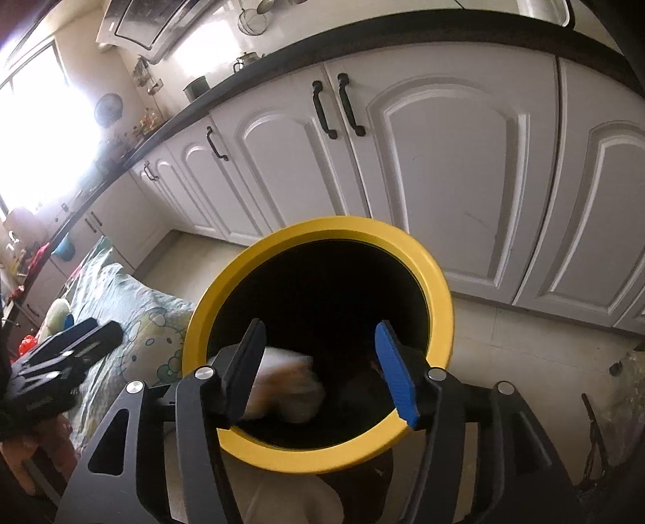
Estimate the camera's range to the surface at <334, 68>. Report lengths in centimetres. 32.8 centimetres.
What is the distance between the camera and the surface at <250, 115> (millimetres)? 502 millimetres.
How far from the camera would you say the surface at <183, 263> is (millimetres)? 1371 millimetres.
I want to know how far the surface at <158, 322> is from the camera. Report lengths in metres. 0.231 metres.
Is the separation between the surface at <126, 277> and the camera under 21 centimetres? No.
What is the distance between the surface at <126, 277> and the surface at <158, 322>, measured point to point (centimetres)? 17.9 centimetres.
